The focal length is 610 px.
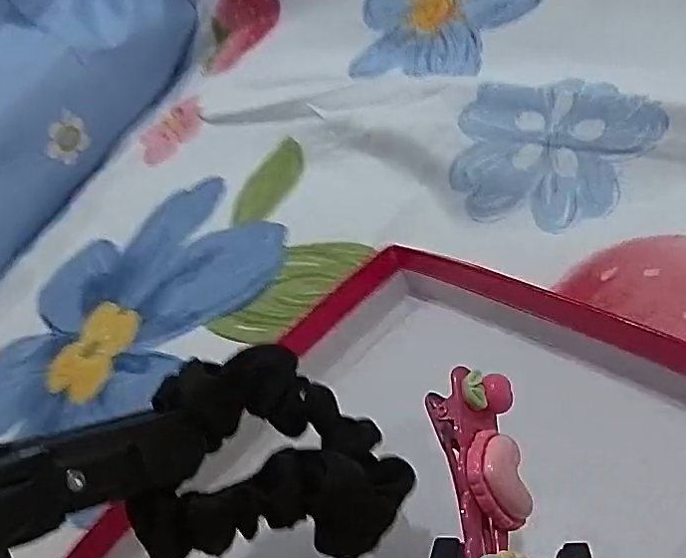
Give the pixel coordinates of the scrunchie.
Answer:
[284, 459]

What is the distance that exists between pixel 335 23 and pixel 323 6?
30mm

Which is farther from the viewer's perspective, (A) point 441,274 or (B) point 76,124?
(B) point 76,124

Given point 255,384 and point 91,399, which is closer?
point 255,384

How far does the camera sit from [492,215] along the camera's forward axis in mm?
298

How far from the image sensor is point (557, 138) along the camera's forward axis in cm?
28.7

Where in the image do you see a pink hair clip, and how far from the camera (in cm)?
(488, 474), 11.8 cm

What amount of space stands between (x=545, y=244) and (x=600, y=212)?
0.03 meters

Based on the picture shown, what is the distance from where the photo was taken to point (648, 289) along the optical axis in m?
0.21

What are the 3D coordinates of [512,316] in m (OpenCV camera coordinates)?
(0.067, 0.014, 0.237)

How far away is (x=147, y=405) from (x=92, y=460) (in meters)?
0.19

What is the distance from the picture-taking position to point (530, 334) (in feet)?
0.75

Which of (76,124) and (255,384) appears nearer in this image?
(255,384)

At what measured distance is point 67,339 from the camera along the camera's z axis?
40.8 cm

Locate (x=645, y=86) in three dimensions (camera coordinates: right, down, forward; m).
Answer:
(0.142, -0.102, 0.269)

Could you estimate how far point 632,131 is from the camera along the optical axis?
0.26 m

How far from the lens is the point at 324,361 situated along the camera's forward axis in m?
0.28

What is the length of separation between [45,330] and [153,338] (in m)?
0.15

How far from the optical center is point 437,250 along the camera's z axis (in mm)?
304
